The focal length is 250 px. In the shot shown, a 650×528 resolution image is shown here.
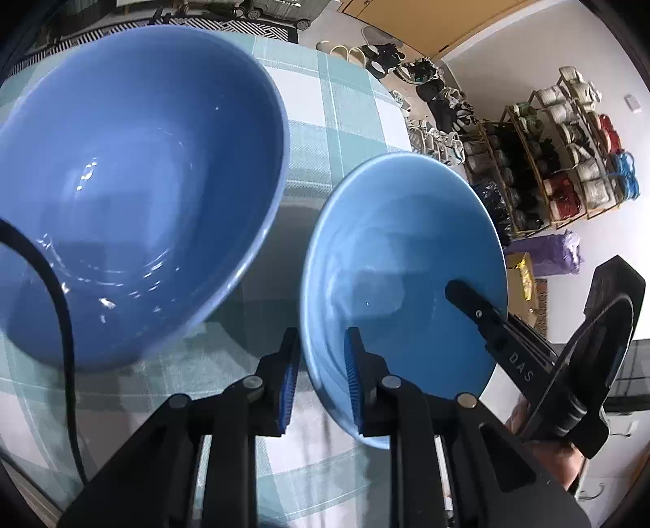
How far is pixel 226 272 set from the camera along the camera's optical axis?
0.09m

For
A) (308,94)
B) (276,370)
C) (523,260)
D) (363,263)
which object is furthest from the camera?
(523,260)

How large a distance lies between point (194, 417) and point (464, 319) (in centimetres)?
19.5

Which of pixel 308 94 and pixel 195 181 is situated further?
pixel 308 94

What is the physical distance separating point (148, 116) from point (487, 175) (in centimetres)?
150.2

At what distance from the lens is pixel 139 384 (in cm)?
12.2

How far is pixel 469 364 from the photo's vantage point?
163 millimetres

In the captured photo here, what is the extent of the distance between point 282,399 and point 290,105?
9.22 inches

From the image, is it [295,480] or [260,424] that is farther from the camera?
[295,480]

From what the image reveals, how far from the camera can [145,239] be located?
0.423 ft

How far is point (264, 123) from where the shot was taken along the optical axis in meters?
0.10

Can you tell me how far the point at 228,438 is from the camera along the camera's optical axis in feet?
0.17

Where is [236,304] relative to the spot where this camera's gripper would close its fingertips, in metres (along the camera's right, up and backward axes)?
(-0.060, 0.011, -0.032)

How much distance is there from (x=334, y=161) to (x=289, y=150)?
0.13 meters

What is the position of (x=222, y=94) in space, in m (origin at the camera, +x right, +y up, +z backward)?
(-0.059, 0.103, -0.111)

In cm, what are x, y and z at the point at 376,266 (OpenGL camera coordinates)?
(4.1, 0.3, -18.9)

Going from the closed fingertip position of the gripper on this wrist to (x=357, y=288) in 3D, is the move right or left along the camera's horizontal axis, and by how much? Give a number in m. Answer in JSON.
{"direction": "right", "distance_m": 0.026}

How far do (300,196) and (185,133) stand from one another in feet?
0.34

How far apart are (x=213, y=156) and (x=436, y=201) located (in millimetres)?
156

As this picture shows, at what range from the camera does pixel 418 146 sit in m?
0.85

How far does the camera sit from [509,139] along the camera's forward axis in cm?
95.1

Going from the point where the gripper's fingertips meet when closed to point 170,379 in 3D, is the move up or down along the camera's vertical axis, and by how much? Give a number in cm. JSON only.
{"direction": "down", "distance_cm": 4.0}

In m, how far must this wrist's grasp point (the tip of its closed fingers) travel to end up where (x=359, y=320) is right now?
0.06

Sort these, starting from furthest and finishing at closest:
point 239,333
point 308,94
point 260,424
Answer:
point 308,94, point 239,333, point 260,424

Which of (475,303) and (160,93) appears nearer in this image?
(160,93)

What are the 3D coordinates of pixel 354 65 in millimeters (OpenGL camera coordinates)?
(42, 271, -248)

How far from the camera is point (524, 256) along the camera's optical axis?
0.81 metres
